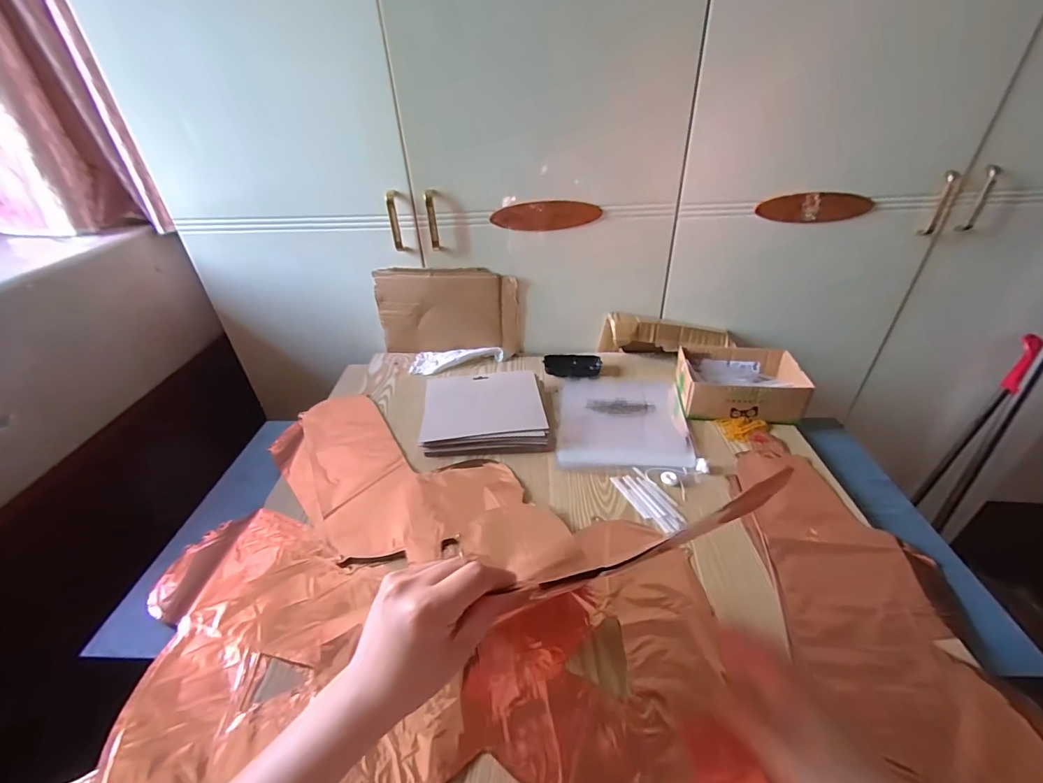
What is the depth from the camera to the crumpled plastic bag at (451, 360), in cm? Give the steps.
Edges: (410, 365), (505, 357)
True size across the view ≈ 18.8 cm
Size in the image = √((505 − 410)² + (365 − 357)²) = 95 px
Focal length ≈ 440 px
Depth = focal length × true size ÷ size in the image = 440 × 18.8 ÷ 95 = 87.1 cm
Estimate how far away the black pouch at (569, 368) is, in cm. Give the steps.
Edges: (544, 366), (602, 366)
True size across the view ≈ 11.1 cm
Size in the image = 602 − 544 = 58 px
Depth = focal length × true size ÷ size in the image = 440 × 11.1 ÷ 58 = 84.2 cm
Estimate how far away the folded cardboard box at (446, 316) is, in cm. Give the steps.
Edges: (377, 311), (521, 311)
True size across the view ≈ 28.4 cm
Size in the image = 521 − 377 = 144 px
Depth = focal length × true size ÷ size in the image = 440 × 28.4 ÷ 144 = 86.8 cm
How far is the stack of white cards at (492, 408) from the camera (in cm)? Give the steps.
Edges: (420, 431), (549, 425)
True size across the view ≈ 21.4 cm
Size in the image = √((549 − 420)² + (431 − 425)²) = 129 px
Depth = focal length × true size ÷ size in the image = 440 × 21.4 ÷ 129 = 73.0 cm
